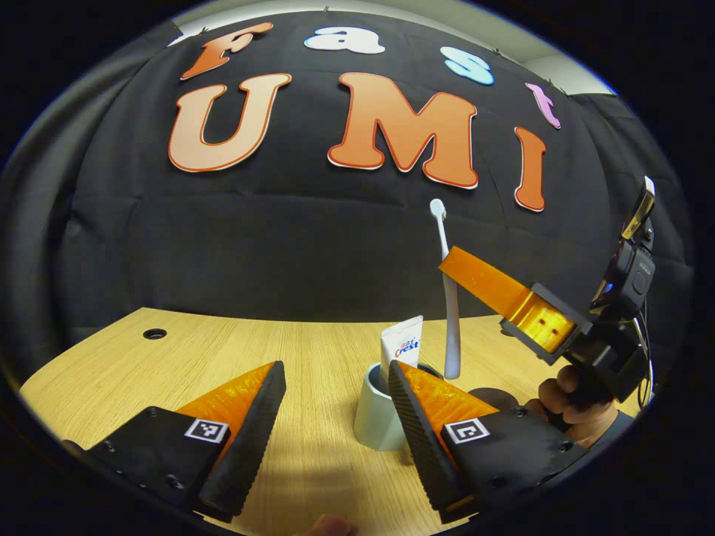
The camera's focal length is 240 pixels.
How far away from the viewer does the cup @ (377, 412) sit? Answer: Close to 18.8 centimetres.
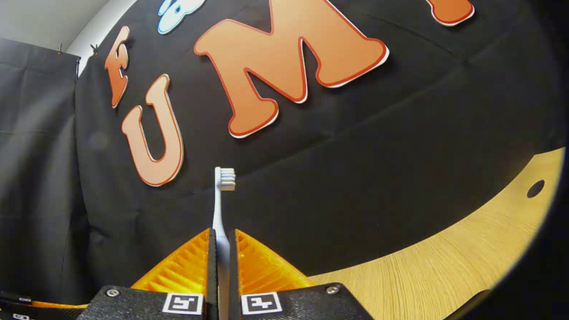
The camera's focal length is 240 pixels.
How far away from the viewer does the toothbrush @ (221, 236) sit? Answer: Close to 13.8 centimetres.
